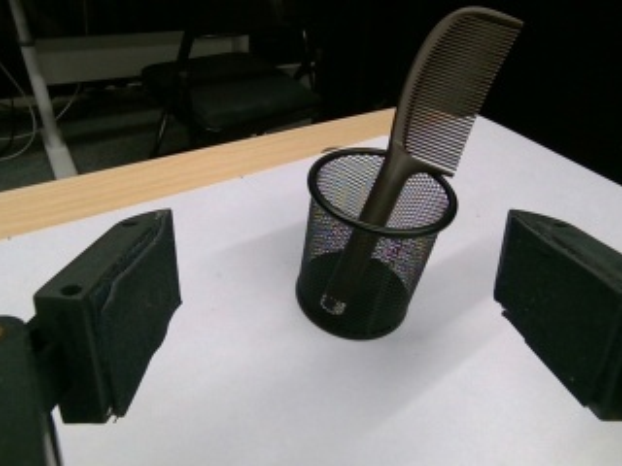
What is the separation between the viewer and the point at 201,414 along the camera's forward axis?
0.765 feet

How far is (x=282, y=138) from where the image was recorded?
0.529 metres

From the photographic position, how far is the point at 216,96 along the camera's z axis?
106.5 cm

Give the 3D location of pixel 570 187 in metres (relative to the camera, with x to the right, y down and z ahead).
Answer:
(0.300, -0.053, 0.485)

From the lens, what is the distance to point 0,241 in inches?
12.34

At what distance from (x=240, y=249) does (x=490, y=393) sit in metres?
0.206

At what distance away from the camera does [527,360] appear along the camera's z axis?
0.289m

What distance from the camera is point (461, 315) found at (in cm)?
31.4

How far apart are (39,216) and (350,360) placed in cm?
29.7

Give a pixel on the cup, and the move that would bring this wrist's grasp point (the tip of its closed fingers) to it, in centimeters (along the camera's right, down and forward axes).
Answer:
[374,255], offset (2.6, 1.1, 12.6)

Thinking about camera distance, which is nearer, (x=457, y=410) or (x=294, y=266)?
(x=457, y=410)

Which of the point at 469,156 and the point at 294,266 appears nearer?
the point at 294,266

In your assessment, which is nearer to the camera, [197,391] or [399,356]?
[197,391]

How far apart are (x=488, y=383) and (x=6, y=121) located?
192.2 centimetres

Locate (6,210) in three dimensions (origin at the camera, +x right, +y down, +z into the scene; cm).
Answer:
(-26.8, -2.0, 36.9)

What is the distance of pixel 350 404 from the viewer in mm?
249

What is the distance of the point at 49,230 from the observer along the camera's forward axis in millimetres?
329

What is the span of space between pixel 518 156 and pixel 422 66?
31.8cm
